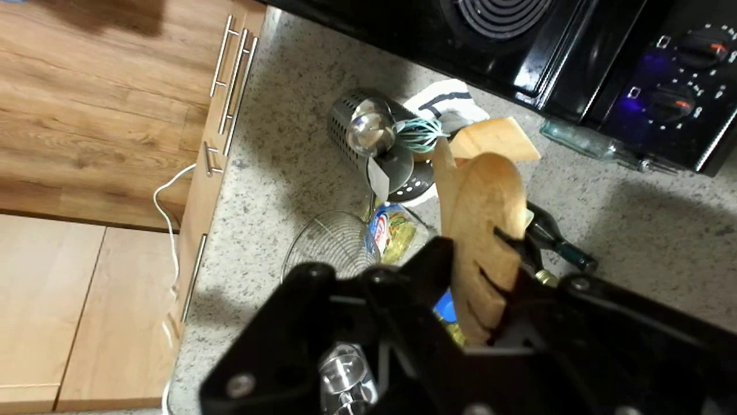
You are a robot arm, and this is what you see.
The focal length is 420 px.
The scene depth at the point at column 657, row 306 is 0.110 m.
Relative to the camera, the point at column 407, row 302 sits at a depth of 0.111 m.
In camera coordinates, the spoon at pixel column 486, row 195 has a depth of 0.136 m.
Between the point at column 414, row 298 and the point at column 84, row 30, the one more in the foreground is the point at column 414, row 298.
In this photo, of the point at column 248, row 377 and the point at column 344, row 207, the more distant one is the point at column 344, row 207.
